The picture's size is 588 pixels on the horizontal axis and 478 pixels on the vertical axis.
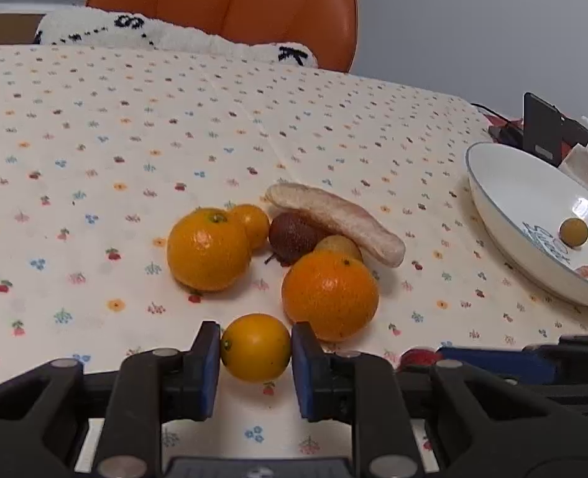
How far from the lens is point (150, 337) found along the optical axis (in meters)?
0.183

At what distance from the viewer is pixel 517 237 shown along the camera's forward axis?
11.07 inches

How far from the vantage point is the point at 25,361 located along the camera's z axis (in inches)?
6.00

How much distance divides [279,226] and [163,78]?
0.235 m

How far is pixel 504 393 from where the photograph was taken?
0.271ft

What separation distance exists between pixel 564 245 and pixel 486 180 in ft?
0.311

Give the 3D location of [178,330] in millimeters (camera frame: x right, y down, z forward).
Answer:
(-49, 39, 190)

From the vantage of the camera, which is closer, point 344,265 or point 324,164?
point 344,265

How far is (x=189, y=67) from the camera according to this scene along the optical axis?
1.415ft

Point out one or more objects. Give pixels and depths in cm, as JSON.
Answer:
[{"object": "flowered tablecloth", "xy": [15, 193], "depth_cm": 21.9}, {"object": "small round citrus", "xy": [255, 347], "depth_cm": 14.6}, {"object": "white plate", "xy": [512, 187], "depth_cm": 39.4}]

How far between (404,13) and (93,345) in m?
1.554

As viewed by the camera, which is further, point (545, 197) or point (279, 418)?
point (545, 197)

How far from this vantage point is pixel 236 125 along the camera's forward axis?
354 millimetres

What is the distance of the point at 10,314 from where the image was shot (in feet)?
0.542

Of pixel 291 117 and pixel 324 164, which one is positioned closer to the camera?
pixel 324 164

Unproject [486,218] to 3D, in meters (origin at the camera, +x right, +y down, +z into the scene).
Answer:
(0.139, -0.014, 0.313)

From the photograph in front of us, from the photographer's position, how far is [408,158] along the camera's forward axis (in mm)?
403

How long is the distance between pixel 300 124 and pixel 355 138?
2.00 inches
